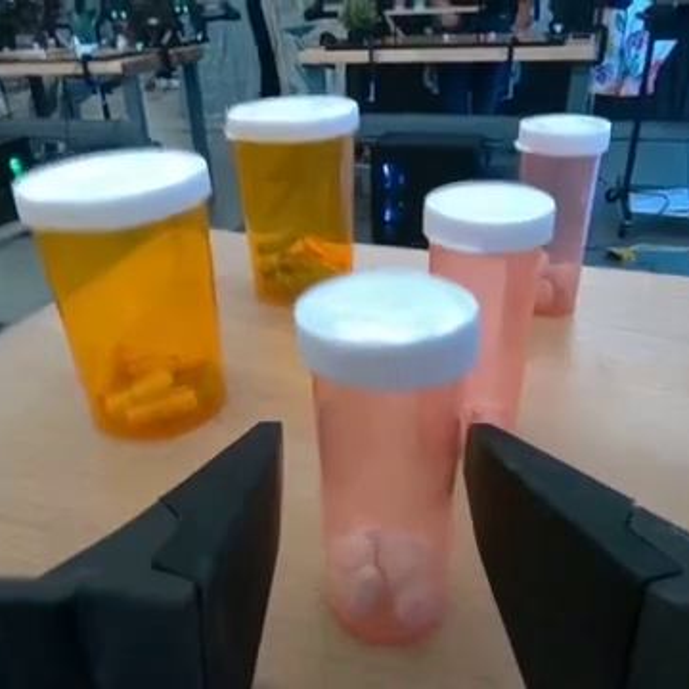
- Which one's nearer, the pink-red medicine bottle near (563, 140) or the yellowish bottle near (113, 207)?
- The closer one is the yellowish bottle.
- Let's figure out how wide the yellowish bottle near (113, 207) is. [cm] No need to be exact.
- Roughly 4 centimetres.
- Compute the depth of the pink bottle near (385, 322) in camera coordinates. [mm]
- It's roughly 89 millimetres from the lens.
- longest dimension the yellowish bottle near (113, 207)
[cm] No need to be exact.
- Looks like 8 centimetres.
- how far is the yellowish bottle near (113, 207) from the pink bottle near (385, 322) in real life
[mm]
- Looks like 76 millimetres.
